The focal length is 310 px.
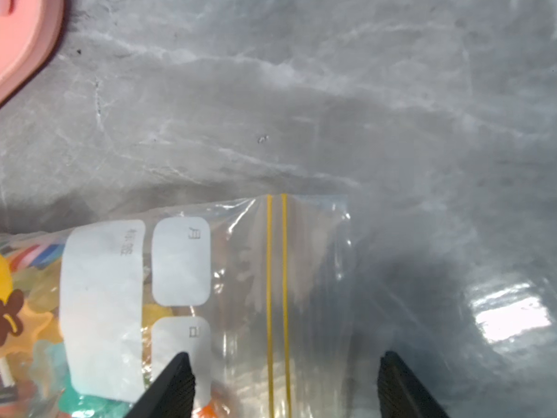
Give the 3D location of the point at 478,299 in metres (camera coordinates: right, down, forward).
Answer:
(0.061, 0.025, 0.094)

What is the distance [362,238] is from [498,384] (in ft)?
0.18

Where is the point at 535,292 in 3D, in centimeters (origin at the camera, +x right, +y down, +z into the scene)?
(7.4, 2.2, 8.9)

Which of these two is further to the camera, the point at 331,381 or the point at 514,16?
the point at 331,381

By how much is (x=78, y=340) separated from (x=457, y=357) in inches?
4.83

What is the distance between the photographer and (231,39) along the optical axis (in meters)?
0.11

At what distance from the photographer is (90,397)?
111 millimetres

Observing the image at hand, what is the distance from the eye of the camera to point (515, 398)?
9.4 centimetres

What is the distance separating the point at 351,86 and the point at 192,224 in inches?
2.73

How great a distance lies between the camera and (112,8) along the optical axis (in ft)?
0.42

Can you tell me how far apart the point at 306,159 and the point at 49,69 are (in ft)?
0.42

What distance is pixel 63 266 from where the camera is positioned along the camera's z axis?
108 mm

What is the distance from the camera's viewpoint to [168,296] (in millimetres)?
105

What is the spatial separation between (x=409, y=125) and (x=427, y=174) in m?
0.01

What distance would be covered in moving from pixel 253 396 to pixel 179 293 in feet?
0.15

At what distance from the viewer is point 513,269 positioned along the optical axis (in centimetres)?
9.1

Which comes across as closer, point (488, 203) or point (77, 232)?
point (488, 203)

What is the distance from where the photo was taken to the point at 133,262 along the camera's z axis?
10.5 centimetres

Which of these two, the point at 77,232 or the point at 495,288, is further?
the point at 77,232

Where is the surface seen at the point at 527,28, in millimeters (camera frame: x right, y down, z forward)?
(71, -48, 84)

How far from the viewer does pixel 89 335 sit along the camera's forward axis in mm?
107
